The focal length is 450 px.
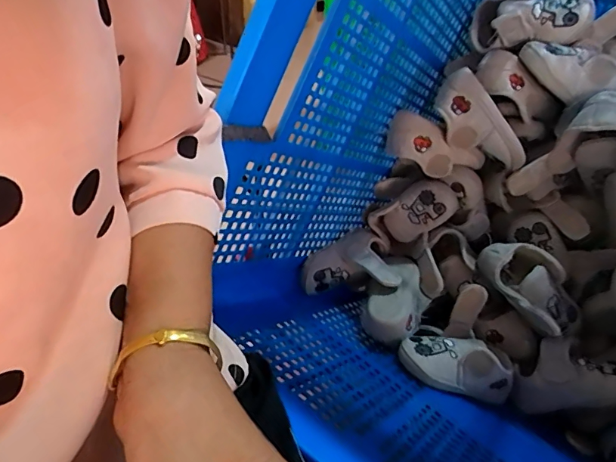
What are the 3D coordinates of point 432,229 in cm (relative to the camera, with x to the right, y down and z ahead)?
(17.9, -0.2, 64.2)

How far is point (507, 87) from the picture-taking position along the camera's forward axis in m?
0.578

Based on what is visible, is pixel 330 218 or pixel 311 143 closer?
pixel 311 143

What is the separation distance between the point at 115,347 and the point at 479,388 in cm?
47.3

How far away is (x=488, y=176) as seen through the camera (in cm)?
64.4

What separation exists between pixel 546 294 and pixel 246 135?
0.433m

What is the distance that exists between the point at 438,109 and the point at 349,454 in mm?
420

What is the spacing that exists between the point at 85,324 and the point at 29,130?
0.109 meters

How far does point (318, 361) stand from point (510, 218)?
1.149 feet

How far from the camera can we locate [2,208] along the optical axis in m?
0.147

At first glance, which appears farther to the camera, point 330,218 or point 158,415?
point 330,218

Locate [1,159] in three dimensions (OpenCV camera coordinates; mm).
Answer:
(-100, -23, 143)

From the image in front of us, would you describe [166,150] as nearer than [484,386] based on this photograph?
Yes

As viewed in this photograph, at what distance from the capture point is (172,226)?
24.8 centimetres

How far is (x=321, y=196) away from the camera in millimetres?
594

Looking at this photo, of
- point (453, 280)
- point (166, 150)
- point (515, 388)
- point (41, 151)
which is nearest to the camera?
point (41, 151)

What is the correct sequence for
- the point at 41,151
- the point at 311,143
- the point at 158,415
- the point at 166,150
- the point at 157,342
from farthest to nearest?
the point at 311,143
the point at 166,150
the point at 157,342
the point at 158,415
the point at 41,151

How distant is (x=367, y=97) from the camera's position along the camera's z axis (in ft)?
1.795

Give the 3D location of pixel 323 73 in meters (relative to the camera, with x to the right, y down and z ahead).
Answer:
(0.016, -0.163, 0.459)

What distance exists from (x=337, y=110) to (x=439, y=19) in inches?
7.91

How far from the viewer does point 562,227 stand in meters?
0.600

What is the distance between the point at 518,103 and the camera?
0.570 meters

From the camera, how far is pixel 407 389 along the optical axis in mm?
524
